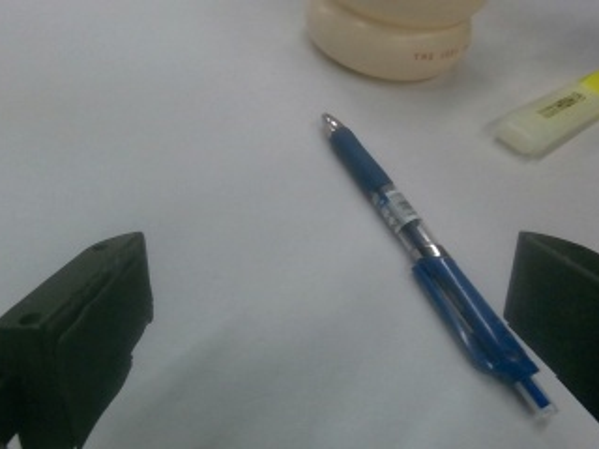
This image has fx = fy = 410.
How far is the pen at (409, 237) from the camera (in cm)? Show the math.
Actual size ≈ 14.7 cm
Endpoints: (322, 121), (543, 416)
Size in pixels = √((543 − 322)² + (416 − 121)²) = 369 px
Distance = focal length × actual size ÷ size in pixels = 410 × 14.7 ÷ 369 = 16.3 cm
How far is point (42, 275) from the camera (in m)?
0.138
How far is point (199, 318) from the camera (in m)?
0.134
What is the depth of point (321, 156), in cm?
19.3
